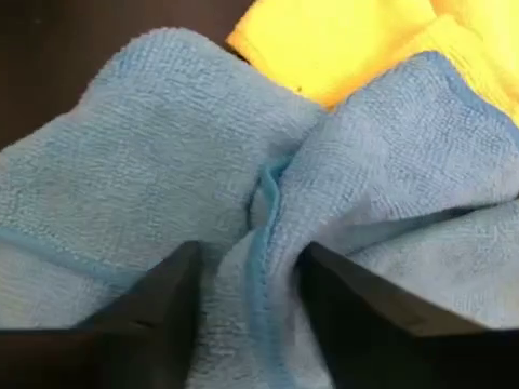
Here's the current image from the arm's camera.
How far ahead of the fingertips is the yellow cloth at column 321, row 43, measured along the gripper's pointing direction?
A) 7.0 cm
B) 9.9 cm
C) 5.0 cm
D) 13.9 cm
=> C)
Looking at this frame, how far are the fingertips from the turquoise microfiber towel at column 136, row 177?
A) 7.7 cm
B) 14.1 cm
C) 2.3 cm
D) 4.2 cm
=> D)
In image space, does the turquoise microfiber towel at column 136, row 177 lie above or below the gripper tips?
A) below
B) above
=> B)
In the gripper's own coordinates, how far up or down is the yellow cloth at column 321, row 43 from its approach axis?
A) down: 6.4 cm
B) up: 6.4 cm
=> B)
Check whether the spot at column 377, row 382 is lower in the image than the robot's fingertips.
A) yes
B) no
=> A)
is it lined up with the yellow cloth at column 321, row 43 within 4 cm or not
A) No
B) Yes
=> A)
